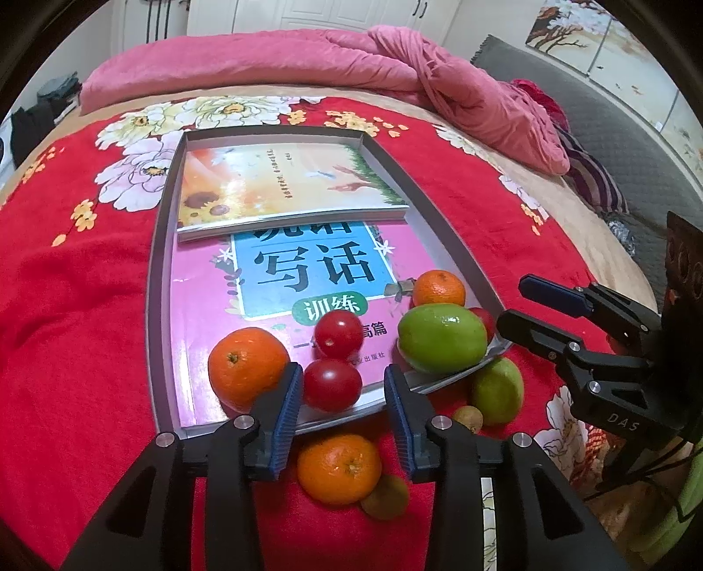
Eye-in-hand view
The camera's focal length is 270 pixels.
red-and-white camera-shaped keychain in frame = No
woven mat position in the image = Not in the image
